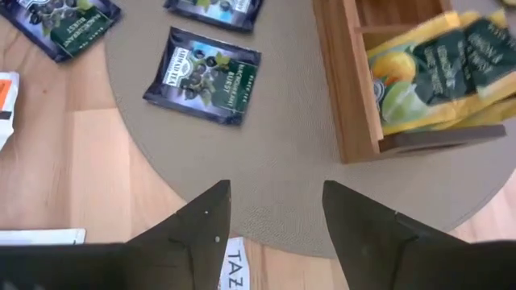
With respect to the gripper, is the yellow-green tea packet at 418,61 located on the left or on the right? Right, judging by the image.
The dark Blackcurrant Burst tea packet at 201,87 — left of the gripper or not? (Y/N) Y
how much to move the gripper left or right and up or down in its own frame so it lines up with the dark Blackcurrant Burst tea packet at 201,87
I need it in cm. The alignment correction needed for the dark Blackcurrant Burst tea packet at 201,87 in the gripper's own frame is 5 cm to the left and 3 cm up.
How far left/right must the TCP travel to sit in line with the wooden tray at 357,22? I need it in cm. My estimate is 6 cm to the right.
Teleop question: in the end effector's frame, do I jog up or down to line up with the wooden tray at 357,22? In the tool frame, the vertical direction toward the wooden tray at 357,22 is up.
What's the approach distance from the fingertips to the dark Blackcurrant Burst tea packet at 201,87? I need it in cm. The dark Blackcurrant Burst tea packet at 201,87 is 11 cm ahead.
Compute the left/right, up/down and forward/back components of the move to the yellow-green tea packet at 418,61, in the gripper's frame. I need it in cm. The fingertips will meet the yellow-green tea packet at 418,61 after a gripper-frame move of 9 cm to the right, 5 cm up and 8 cm forward.
